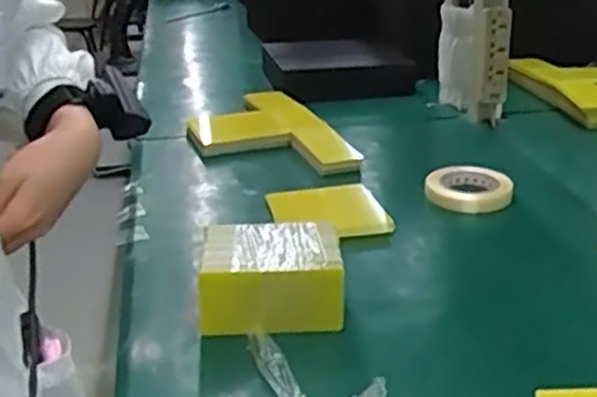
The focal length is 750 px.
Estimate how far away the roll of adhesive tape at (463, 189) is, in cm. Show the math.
Endpoints: (423, 184), (513, 196)
True size ≈ 13.1 cm
Apparent size = √((513 - 423)² + (196 - 184)²) = 91 px
Distance from the camera = focal length × true size / apparent size = 750 × 13.1 / 91 = 108.0 cm
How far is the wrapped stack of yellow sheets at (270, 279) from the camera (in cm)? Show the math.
Endpoints: (196, 279), (344, 279)
True size ≈ 15.5 cm
Apparent size = 344 - 196 = 148 px
Distance from the camera = focal length × true size / apparent size = 750 × 15.5 / 148 = 78.5 cm
